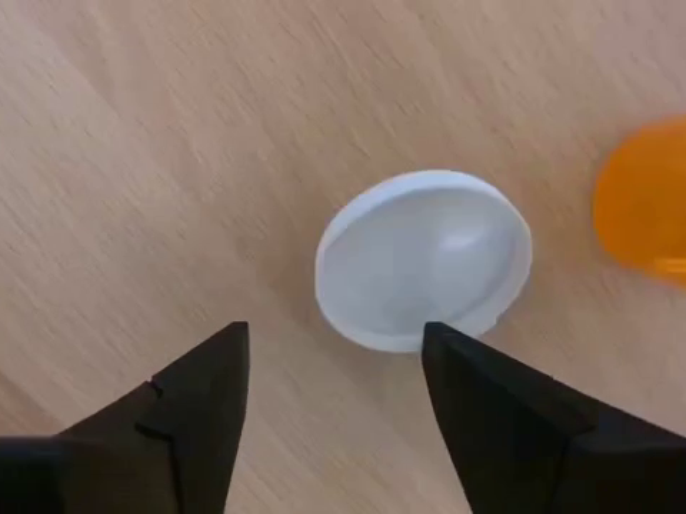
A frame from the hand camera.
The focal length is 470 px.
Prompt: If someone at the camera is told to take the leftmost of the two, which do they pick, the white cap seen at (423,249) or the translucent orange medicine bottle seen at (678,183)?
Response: the white cap

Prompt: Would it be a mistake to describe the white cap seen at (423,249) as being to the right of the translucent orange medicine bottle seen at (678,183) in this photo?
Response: yes

